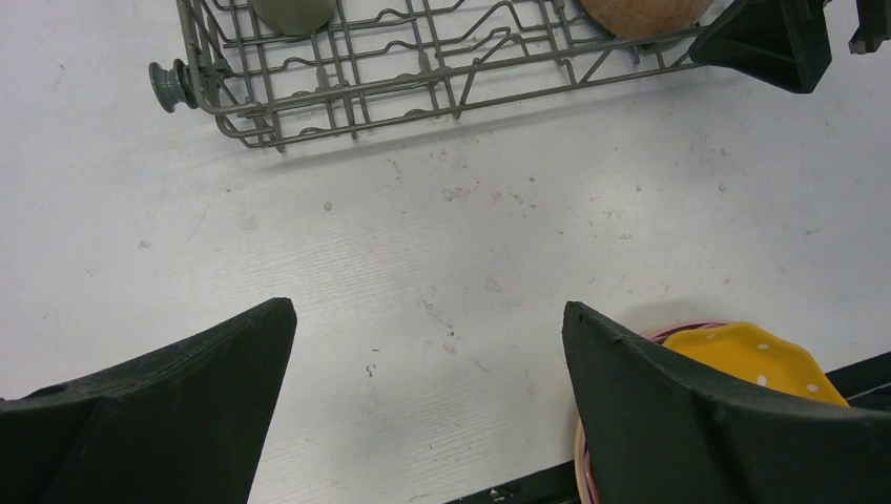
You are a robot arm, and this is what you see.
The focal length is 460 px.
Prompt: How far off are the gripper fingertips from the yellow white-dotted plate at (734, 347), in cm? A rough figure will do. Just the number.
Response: 28

